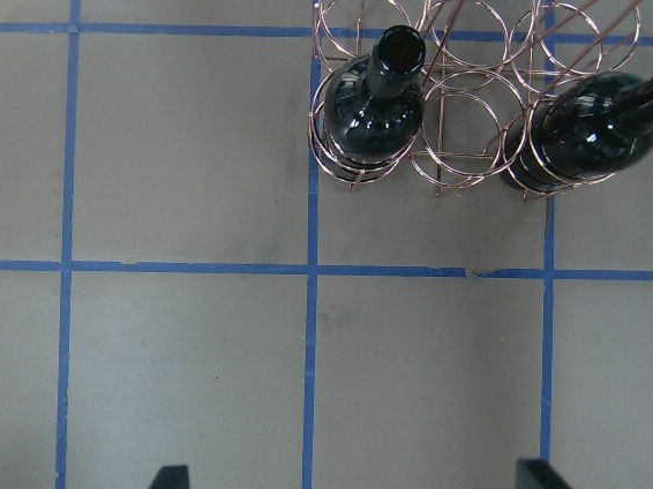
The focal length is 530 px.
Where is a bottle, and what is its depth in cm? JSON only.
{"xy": [598, 129], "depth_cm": 36.0}
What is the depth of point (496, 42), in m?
0.539
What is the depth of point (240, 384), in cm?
53.2
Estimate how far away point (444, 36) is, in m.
0.555
